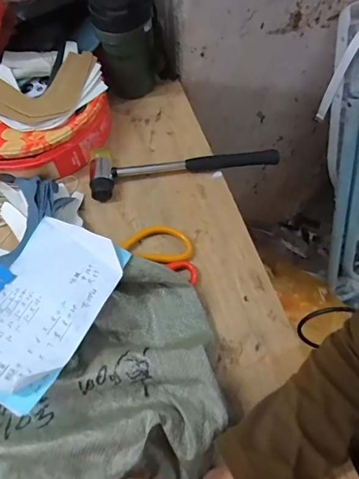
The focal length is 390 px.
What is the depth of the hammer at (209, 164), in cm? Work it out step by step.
Edges: (90, 170), (278, 164)
Physical span across the view: about 27.7 cm
Apparent span = sqrt((278 - 90)^2 + (170 - 164)^2) = 188 px
Depth = focal length * physical span / apparent span = 390 * 27.7 / 188 = 57.5 cm
